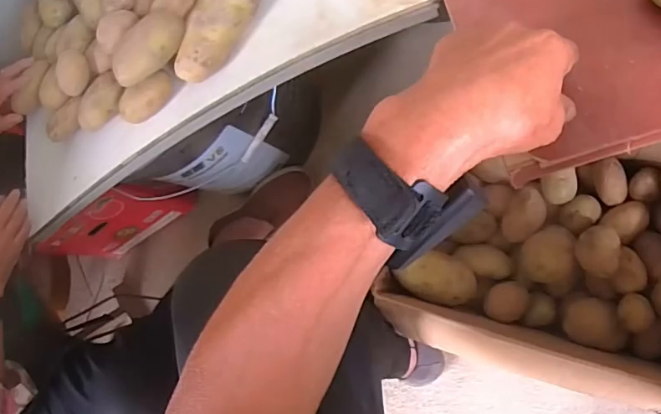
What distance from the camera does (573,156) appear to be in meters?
0.358

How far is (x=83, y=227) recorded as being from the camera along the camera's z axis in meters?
0.865

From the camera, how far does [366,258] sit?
0.830 ft

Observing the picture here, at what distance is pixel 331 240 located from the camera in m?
0.248

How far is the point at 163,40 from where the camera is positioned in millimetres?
481

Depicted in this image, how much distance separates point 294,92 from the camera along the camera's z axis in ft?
2.668

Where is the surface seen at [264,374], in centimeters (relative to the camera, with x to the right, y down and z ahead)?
(-3.6, 8.2, 25.2)

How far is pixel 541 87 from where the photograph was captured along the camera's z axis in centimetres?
25.8

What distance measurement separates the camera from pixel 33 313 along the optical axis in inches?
29.02

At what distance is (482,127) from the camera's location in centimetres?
24.2

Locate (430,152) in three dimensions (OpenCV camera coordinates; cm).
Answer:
(4.6, -2.6, 23.9)

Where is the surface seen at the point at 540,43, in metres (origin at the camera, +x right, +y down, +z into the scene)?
(0.111, -0.098, 0.267)
